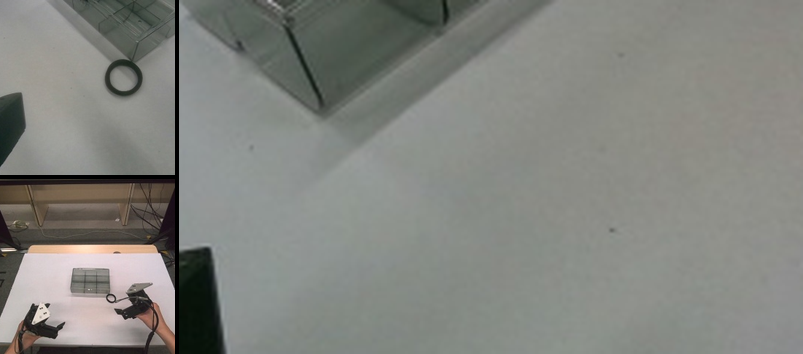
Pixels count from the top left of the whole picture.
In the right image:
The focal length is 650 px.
Along the camera's viewing axis, the box near (x=340, y=28) is 8.8 inches out.
Of the spot at pixel (x=435, y=40) and the spot at pixel (x=656, y=141), the camera is closer to the spot at pixel (x=656, y=141).
The distance separating the spot at pixel (x=579, y=317) and the box near (x=340, y=28) is roughly 4.9 inches.
